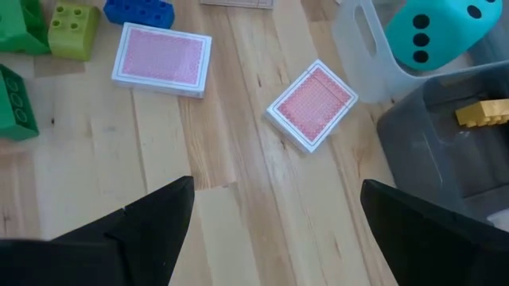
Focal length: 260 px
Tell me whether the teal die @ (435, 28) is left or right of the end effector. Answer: right
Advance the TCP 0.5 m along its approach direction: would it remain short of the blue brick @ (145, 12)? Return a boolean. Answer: false
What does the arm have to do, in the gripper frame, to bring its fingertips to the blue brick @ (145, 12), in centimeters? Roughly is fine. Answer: 13 cm to the left, 9 cm up, 21 cm forward
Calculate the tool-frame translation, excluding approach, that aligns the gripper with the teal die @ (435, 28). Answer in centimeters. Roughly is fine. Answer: 18 cm to the right, 8 cm up
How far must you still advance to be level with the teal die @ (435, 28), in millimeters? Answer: 202 mm
